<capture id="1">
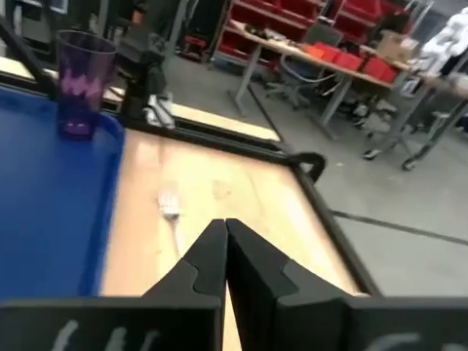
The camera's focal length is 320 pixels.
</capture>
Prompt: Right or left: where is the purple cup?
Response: Left

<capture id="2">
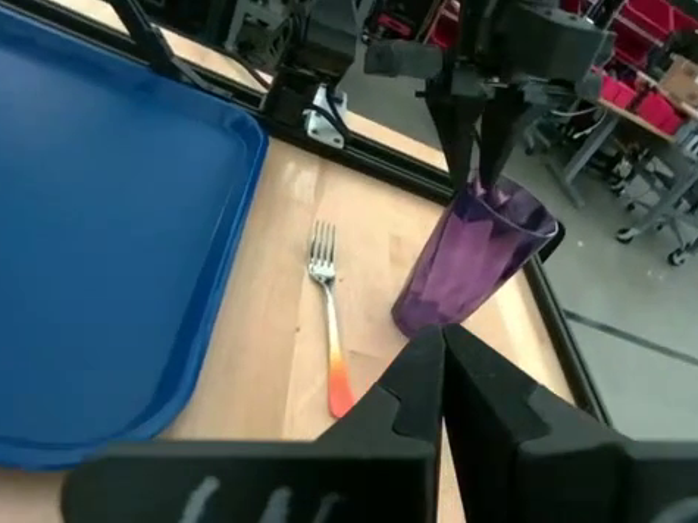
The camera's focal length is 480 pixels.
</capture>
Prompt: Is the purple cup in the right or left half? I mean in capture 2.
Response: Right

